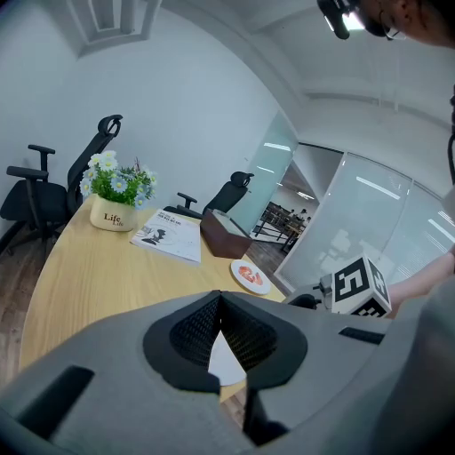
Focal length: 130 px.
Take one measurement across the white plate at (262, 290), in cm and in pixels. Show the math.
Actual span ≈ 15.5 cm
Edges: (234, 260), (267, 294)
Span in the image = sqrt((267 - 234)^2 + (294 - 260)^2) = 47 px
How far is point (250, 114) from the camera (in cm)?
151.6
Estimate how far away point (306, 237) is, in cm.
195.4
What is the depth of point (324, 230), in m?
1.769
